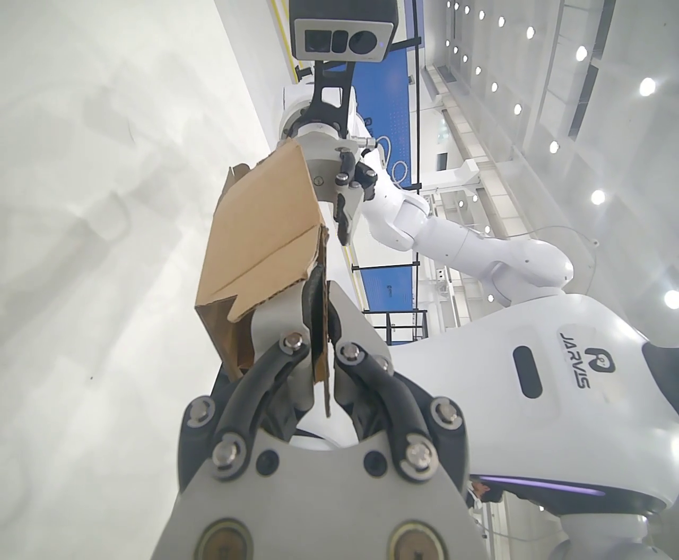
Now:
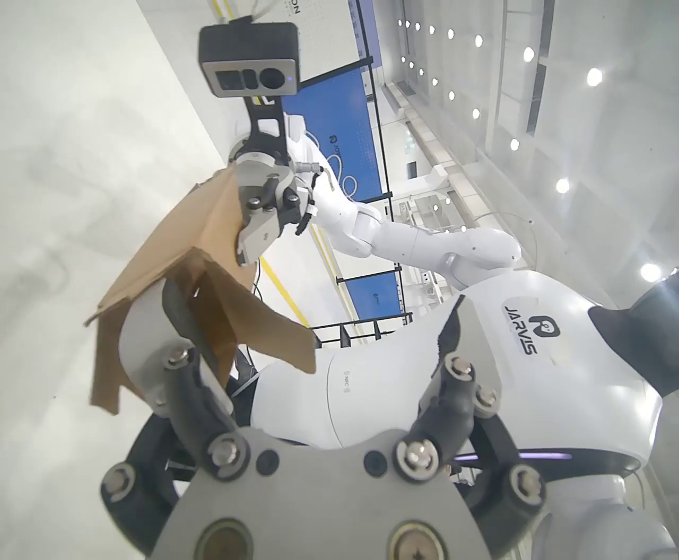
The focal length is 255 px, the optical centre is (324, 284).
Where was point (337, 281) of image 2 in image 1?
[352, 268]
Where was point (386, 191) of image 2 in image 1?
[416, 181]
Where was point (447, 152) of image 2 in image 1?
[482, 147]
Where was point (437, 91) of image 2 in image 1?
[479, 81]
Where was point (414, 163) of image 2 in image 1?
[444, 154]
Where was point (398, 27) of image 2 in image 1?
[446, 8]
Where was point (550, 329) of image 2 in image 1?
[606, 363]
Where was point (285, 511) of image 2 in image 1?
on the gripper
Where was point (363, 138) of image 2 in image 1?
[398, 123]
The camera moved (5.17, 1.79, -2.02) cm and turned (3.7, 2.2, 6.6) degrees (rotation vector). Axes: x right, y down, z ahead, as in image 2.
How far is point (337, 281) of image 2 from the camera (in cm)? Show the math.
Same point in image 1: (352, 268)
Lens distortion: small
Without the rotation = (352, 268) rotated by (-3.7, -2.2, -6.6) degrees = (341, 282)
Parallax in x = 341 - 337 = 4 px, too small to triangulate
Depth: about 447.9 cm
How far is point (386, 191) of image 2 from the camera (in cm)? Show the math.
Same point in image 1: (416, 181)
Lens distortion: small
Without the rotation = (416, 181) rotated by (-3.7, -2.2, -6.6) degrees = (392, 192)
Parallax in x = 392 - 386 = 6 px, too small to triangulate
Depth: about 330.6 cm
